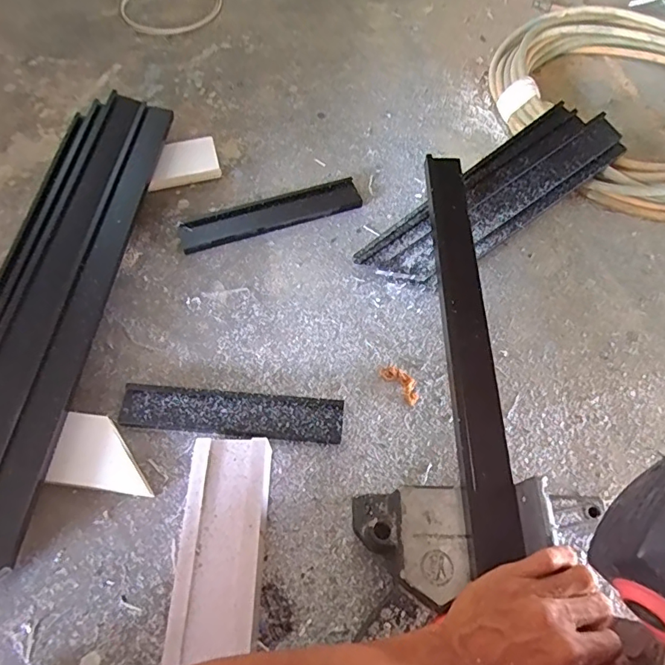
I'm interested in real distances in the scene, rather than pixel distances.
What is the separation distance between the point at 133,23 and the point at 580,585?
1.040 m

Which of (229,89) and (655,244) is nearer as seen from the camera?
(655,244)

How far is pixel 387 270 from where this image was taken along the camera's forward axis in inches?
24.36

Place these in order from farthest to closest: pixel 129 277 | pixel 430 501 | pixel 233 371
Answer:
pixel 129 277
pixel 233 371
pixel 430 501

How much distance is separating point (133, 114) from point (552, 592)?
2.439 ft

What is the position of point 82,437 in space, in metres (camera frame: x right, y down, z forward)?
(-0.272, 0.114, 0.529)

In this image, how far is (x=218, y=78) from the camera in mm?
814

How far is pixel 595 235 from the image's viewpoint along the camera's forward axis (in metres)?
0.682

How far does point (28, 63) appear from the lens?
0.804 metres

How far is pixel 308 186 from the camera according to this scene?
0.715 m

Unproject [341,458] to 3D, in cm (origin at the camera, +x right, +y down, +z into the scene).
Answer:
(1.0, 13.9, 53.6)

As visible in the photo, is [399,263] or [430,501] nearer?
[430,501]

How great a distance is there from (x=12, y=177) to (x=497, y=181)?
68.8 centimetres

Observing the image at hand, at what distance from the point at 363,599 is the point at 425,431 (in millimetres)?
183

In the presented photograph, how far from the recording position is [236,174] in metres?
0.727

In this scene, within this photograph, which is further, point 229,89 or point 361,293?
point 229,89

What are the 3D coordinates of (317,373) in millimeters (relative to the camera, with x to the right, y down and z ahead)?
(-18, 50, 585)

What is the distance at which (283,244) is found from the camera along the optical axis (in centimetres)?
67.4

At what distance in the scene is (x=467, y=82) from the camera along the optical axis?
2.702 ft

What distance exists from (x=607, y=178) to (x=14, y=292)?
30.63 inches

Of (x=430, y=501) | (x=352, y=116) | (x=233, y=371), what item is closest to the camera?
(x=430, y=501)

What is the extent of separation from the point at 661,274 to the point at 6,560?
2.684ft

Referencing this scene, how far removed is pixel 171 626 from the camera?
42.1 centimetres
